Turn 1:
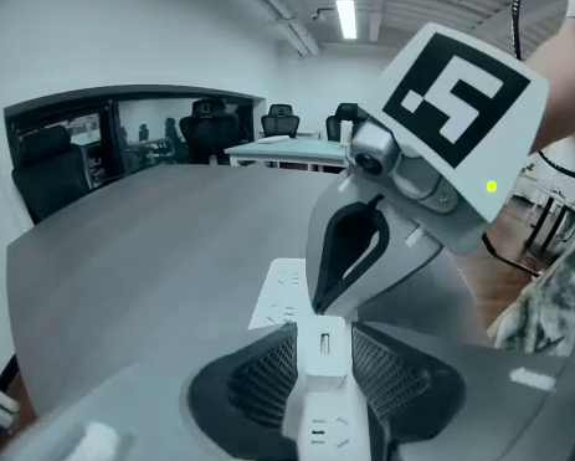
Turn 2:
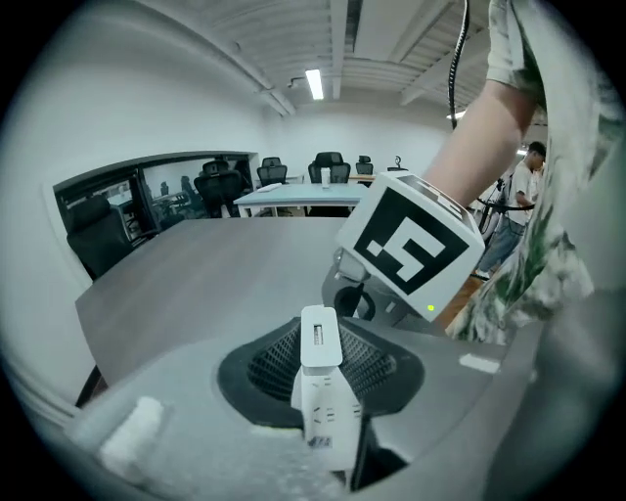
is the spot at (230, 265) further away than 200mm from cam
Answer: yes
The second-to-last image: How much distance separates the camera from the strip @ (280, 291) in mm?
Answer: around 166mm
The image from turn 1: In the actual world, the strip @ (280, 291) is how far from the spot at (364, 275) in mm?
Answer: around 81mm
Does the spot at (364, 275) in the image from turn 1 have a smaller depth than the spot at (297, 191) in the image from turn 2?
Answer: yes
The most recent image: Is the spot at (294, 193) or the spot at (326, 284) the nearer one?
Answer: the spot at (326, 284)
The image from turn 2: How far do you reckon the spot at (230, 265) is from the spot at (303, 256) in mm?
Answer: around 210mm
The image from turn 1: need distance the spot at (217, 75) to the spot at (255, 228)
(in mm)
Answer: around 2670mm
